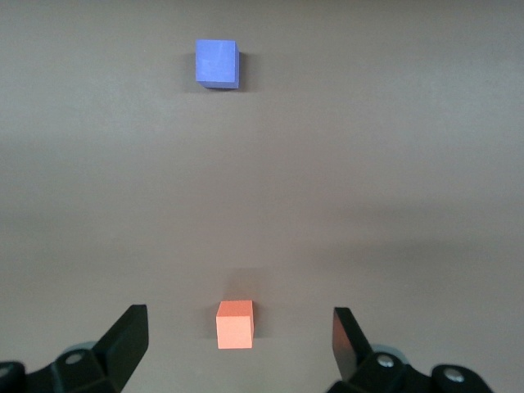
so is the blue block left of the tool tip or what
(a) No
(b) Yes
b
How should the TCP move vertically in its camera image, up or down, to point straight at the blue block?
(a) up
(b) down
a
